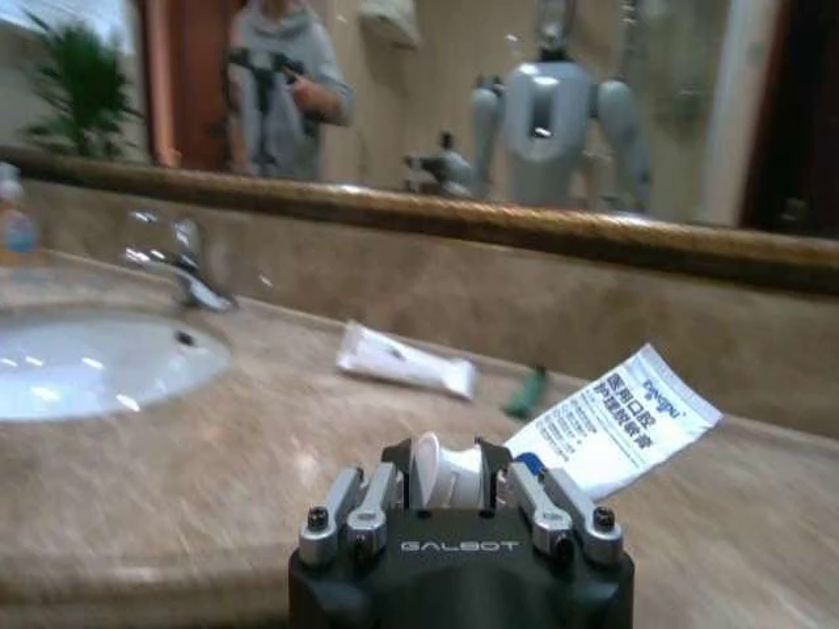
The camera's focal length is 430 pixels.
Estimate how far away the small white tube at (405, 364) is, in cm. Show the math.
True span ≈ 17.9 cm
Endpoints: (342, 345), (475, 385)
Span in pixels = √((475 - 342)² + (385 - 345)²) = 139 px
Distance = focal length × true span / span in pixels = 430 × 17.9 / 139 = 55.4 cm
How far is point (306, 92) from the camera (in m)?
1.458
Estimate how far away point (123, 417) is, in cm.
43.6
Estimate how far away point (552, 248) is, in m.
0.597
